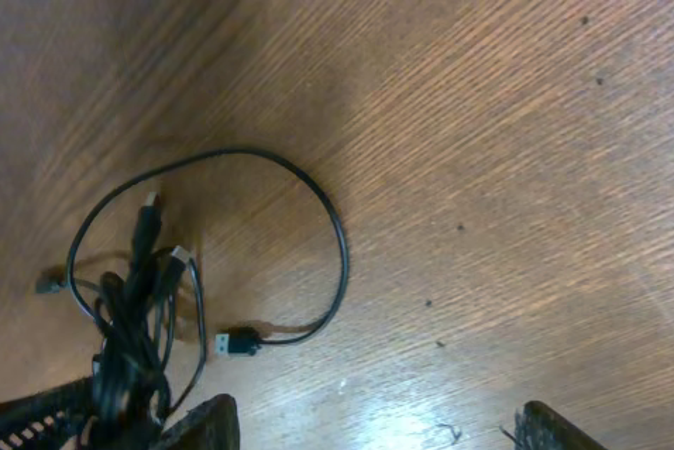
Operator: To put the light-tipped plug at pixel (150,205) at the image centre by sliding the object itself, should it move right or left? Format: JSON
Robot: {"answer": "right"}
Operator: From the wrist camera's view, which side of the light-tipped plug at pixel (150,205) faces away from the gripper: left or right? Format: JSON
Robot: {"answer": "left"}
